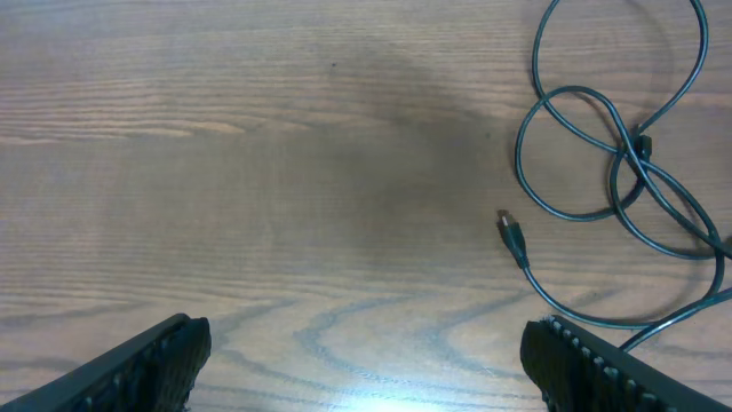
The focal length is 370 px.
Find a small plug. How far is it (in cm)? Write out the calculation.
Location: (511, 235)
Endpoints: (503, 210), (524, 268)
Size in pixels = sqrt((524 - 503)**2 + (268 - 210)**2) = 62 px
Physical size ~ 5.9 cm
Distance from the camera = focal length * physical size / size in pixels = 370 * 5.9 / 62 = 35.2 cm
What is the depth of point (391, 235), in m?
0.364
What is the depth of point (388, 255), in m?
0.358
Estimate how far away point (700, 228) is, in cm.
34.9
